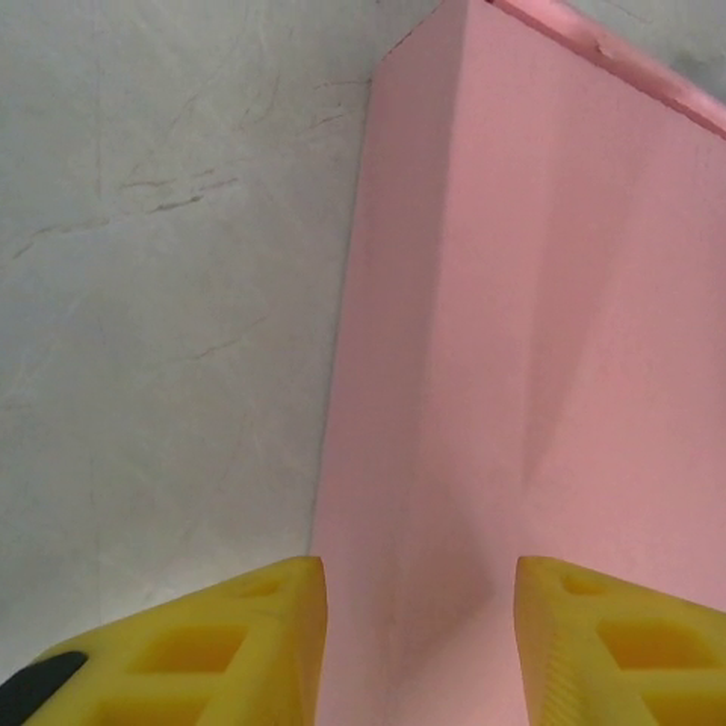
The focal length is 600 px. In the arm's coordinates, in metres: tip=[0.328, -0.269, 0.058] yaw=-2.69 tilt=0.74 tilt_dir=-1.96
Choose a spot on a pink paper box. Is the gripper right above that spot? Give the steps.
Pink paper box: pixel (586, 359)
Going straight down, the gripper lands at: (420, 589)
Gap right in the image ~ 0.032 m
Gap up in the image ~ 0.037 m
Image right, in the arm's axes = (cos(yaw), sin(yaw)) = (cos(-2.69), sin(-2.69)) = (-0.900, -0.436)
Image up, in the arm's axes = (-sin(yaw), cos(yaw)) = (0.436, -0.900)
Move = gap right * image right + gap up * image up = 0.032 * (-0.900, -0.436) + 0.037 * (0.436, -0.900) = (-0.013, -0.047) m
Goal = tip + move = (0.328, -0.269) + (-0.013, -0.047) = (0.315, -0.316) m
Length of the move = sqrt((-0.013)**2 + (-0.047)**2) = 0.049 m
Lined up (within 0.02 m)? 0.049 >= 0.02, so no
